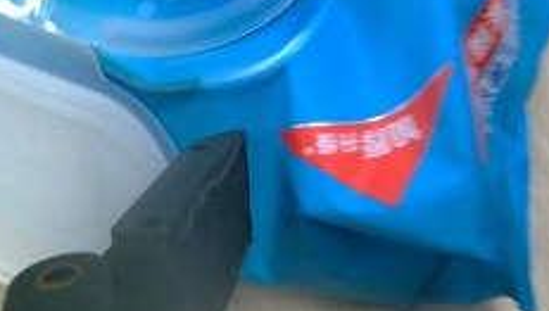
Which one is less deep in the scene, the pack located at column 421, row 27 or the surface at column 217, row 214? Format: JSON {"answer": "surface at column 217, row 214"}
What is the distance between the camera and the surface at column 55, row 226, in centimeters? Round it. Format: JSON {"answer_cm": 14}
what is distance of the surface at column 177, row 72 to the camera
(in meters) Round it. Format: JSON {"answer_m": 0.12}
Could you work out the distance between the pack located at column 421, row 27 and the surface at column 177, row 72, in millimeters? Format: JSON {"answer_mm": 57}
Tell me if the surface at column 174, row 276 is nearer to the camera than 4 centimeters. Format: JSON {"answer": false}
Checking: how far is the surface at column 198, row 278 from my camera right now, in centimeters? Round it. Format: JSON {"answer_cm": 8}
